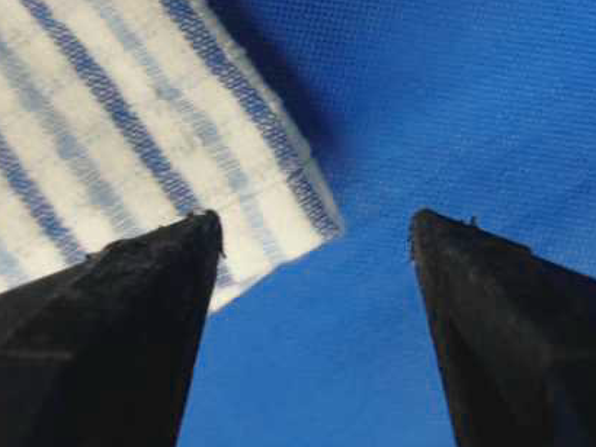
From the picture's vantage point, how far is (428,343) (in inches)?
9.15

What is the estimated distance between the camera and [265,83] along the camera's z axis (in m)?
0.21

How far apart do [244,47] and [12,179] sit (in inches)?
2.38

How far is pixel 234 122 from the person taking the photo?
208mm

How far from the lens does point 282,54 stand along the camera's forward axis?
0.21 metres

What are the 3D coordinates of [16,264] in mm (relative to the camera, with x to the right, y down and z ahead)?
(-64, 9, 219)

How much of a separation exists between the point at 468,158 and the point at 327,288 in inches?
1.80

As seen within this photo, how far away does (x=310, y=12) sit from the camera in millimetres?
213

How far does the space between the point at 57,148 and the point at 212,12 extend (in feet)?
0.15

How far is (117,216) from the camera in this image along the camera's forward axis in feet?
0.71

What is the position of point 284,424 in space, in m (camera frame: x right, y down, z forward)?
(-0.003, 0.050, 0.236)

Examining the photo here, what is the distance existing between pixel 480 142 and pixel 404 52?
0.03 metres

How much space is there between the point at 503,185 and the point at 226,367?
80 millimetres

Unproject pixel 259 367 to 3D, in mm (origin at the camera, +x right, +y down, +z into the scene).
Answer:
(-9, 35, 233)

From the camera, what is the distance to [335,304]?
9.04 inches

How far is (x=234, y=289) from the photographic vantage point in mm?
221

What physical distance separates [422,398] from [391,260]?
0.04m

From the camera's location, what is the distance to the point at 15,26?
0.683 feet
